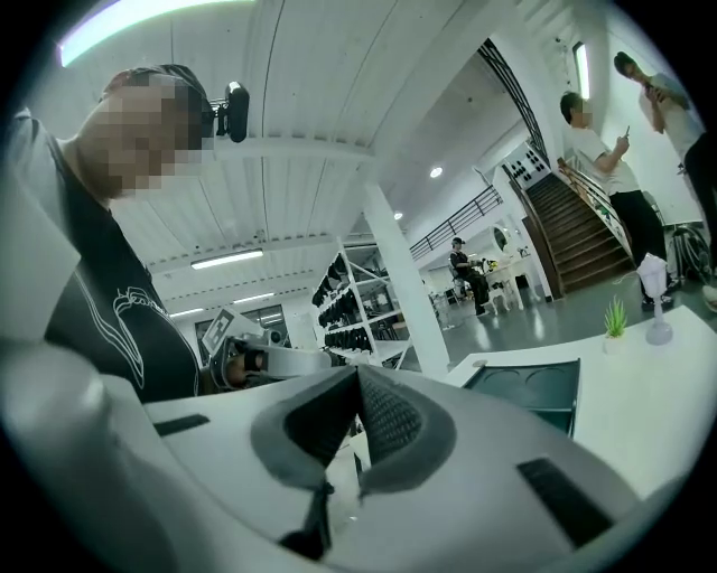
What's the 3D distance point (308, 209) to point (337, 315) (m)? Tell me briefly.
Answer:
They're about 1.67 metres apart.
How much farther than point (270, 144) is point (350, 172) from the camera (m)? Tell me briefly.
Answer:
It's 0.84 metres deeper.
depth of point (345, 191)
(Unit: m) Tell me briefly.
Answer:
Looks like 2.35 metres.
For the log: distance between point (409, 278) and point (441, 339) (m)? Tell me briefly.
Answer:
Estimated: 0.74 metres.
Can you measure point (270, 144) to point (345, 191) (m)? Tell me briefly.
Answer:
I get 1.32 metres.
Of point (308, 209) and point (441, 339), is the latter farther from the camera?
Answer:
No.
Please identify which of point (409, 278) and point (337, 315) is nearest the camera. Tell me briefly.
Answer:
Point (409, 278) is closer to the camera.
